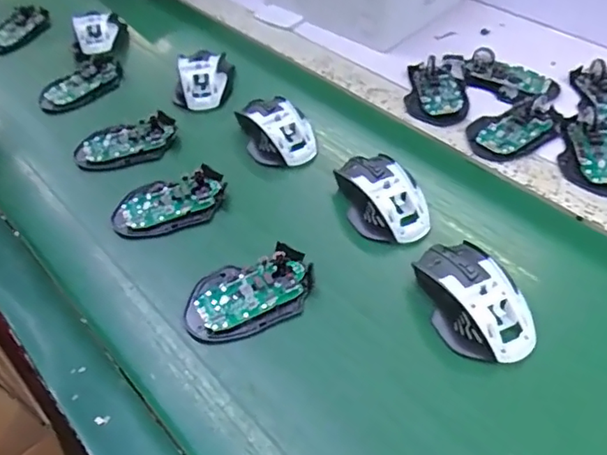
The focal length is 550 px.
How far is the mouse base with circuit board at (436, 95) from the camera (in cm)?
66.1
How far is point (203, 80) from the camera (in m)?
0.673
